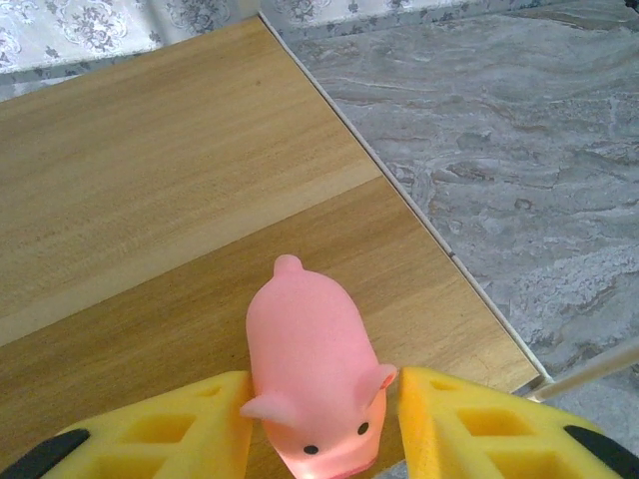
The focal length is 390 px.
Of the wooden board at pixel <149, 220> and point <14, 362>, the camera is closer to point <14, 362>.
Along the camera's viewing axis, point <205, 240> is 12.9 cm out.
From where the picture was taken, point <320, 48> is about 43.9 cm away.
Between point <109, 343> and point <365, 61>, the greater distance from the camera belongs to point <365, 61>.
Looking through the camera, point <164, 167> is about 14.7 cm away.
The camera's distance to point <177, 252> comes out to 12.7 cm.
